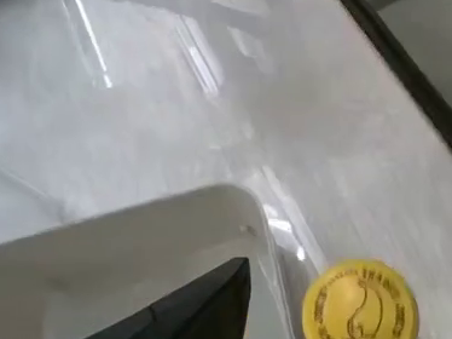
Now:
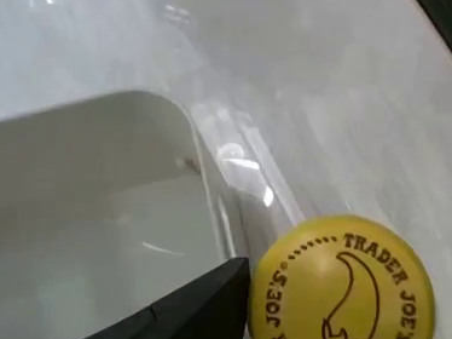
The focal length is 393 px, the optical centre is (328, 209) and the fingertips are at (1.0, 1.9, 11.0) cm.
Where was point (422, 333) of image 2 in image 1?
[408, 329]
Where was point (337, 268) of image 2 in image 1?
[357, 290]
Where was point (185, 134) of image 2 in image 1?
[251, 210]
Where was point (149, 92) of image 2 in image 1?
[230, 183]
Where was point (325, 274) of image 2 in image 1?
[350, 293]
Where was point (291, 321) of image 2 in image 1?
[329, 320]
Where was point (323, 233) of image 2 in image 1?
[348, 268]
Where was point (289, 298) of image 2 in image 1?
[328, 307]
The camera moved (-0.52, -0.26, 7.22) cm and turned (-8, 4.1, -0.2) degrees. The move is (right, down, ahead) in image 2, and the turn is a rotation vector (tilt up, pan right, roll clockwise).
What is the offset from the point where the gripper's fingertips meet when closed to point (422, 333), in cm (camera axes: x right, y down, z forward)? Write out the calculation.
In image 1: (408, 329)
Lens distortion: small
With the camera's turn undone = (408, 329) rotated by (8, -4.1, 0.2) degrees = (377, 270)
Shift in y = 270 - 333 = -63 px
Pixels from centre = 270 - 209 = 61 px
Depth = (focal length · move down - pixels from centre · move ahead) / shift = (393 · (-0.26) - 61 · 7.22) / (-63) = (-102.18 - 440.42) / (-63) = -542.6 / (-63) = 8.6 cm
Right of the camera = (x - centre x) · depth / focal length = (422 - 328) · 8.6 / 393 = 2.1 cm
Down from the camera = (y - centre y) · depth / focal length = (333 - 209) · 8.6 / 393 = 2.7 cm
From the fingertips = (right, down, depth) - fingertips = (2.1, 2.7, 8.6) - (1.0, 1.9, 11.0) = (1.1, 0.8, -2.4) cm
Between the fingers? yes
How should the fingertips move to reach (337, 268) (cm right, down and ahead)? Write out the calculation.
In image 1: (357, 290)
Lens distortion: small
With the camera's turn undone = (357, 290) rotated by (8, -4.1, 0.2) degrees = (328, 234)
Shift in y = 234 - 268 = -34 px
Pixels from centre = 234 - 209 = 25 px
Depth = (focal length · move down - pixels from centre · move ahead) / shift = (393 · (-0.26) - 25 · 7.22) / (-34) = (-102.18 - 180.5) / (-34) = -282.68 / (-34) = 8.3 cm
Right of the camera = (x - centre x) · depth / focal length = (337 - 328) · 8.3 / 393 = 0.2 cm
Down from the camera = (y - centre y) · depth / focal length = (268 - 209) · 8.3 / 393 = 1.2 cm
From the fingertips = (right, down, depth) - fingertips = (0.2, 1.2, 8.3) - (1.0, 1.9, 11.0) = (-0.8, -0.7, -2.7) cm
Between the fingers? maybe
